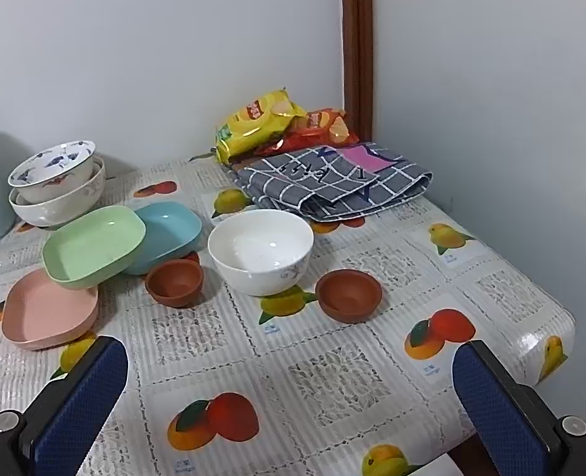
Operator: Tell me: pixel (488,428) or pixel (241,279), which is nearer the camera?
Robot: pixel (488,428)
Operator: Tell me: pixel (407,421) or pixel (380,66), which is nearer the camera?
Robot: pixel (407,421)
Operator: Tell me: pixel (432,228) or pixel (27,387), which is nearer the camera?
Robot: pixel (27,387)
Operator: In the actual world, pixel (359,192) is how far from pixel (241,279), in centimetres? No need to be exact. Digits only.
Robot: 27
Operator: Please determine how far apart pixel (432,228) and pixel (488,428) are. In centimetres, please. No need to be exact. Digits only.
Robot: 47
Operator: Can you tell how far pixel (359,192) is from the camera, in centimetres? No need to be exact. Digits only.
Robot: 58
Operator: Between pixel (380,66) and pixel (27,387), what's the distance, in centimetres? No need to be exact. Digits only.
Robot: 88
